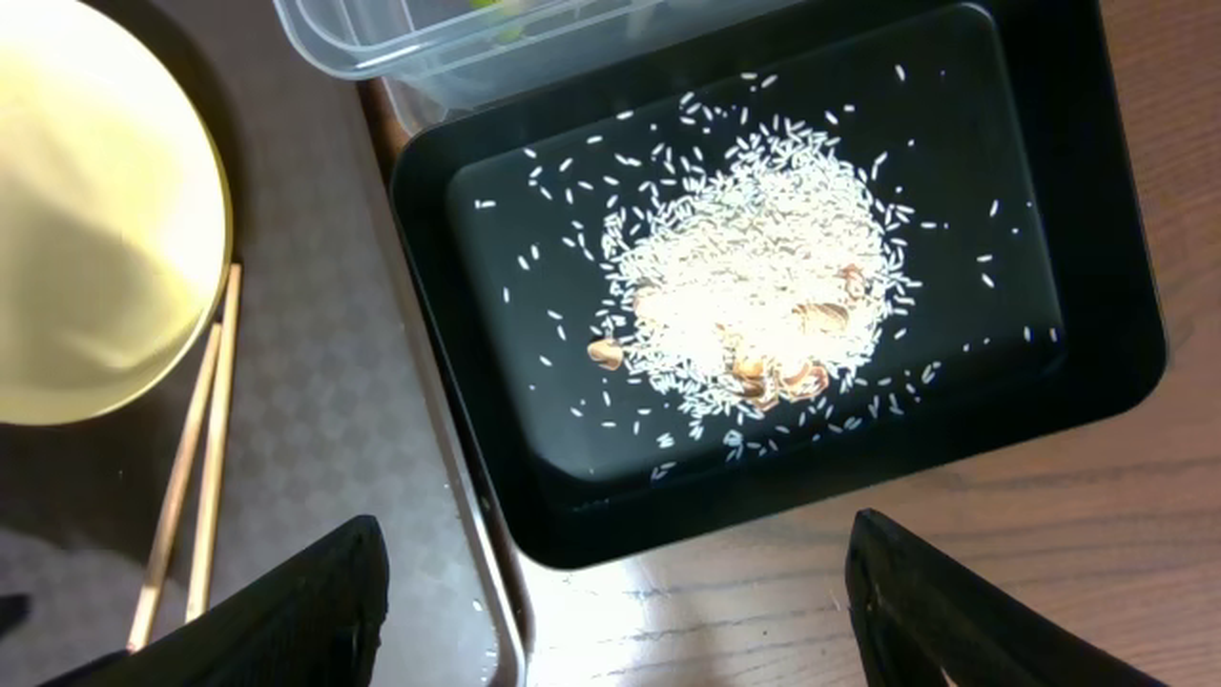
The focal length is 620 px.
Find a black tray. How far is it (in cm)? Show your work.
Position in the image: (994, 121)
Edges: (441, 358), (1127, 160)
Size in pixels = sqrt((1127 - 441)**2 + (358 - 160)**2) = 714 px
True size ~ 27.9 cm
Depth = focal length * true size / size in pixels = 620 * 27.9 / 714 = 24.2 cm
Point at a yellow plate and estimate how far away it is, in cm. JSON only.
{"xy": [117, 218], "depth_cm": 27.8}
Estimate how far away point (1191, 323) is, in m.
0.278
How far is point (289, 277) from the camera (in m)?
0.283
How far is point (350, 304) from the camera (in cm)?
28.4
